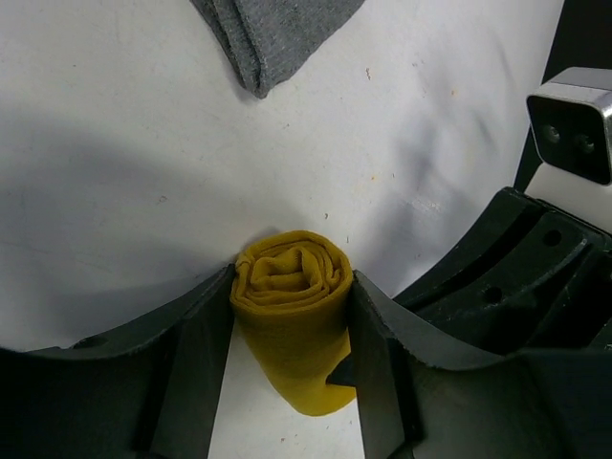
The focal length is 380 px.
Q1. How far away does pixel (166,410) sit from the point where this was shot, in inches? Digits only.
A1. 3.0

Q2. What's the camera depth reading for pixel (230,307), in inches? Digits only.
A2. 5.4

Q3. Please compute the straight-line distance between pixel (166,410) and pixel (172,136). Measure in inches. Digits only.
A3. 3.3

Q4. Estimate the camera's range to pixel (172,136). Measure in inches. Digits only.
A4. 4.8

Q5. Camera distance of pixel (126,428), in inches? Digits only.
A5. 2.5

